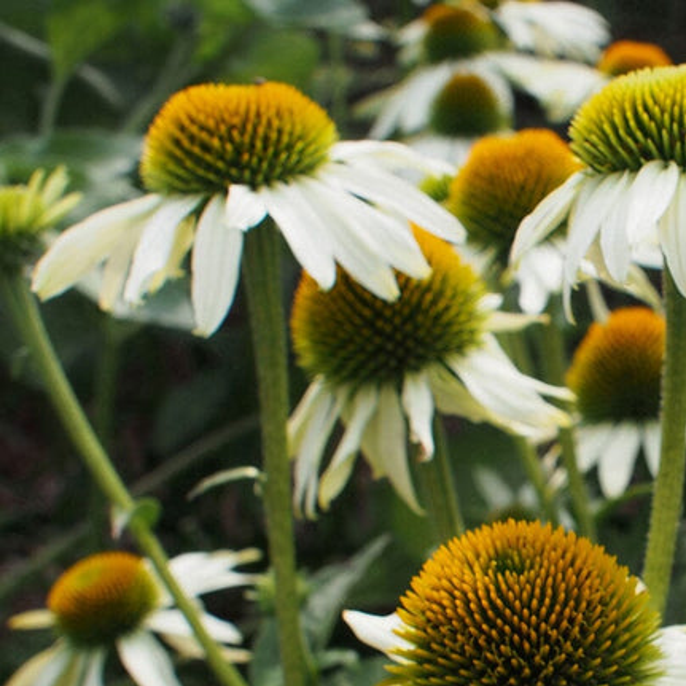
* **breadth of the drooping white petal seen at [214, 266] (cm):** 0.9
